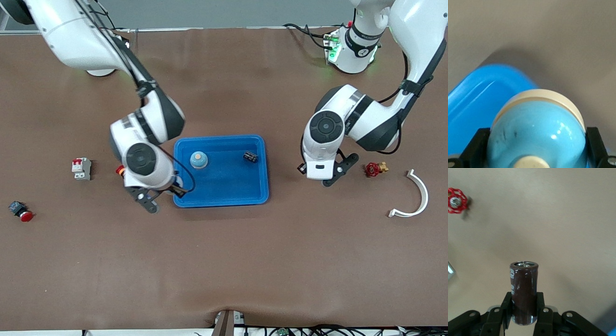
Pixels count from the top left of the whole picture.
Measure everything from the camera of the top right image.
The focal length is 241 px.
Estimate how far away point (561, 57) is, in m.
0.255
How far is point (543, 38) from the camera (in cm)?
24.9
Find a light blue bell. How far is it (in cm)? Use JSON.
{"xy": [537, 145], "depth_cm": 12.3}
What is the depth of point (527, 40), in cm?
24.7
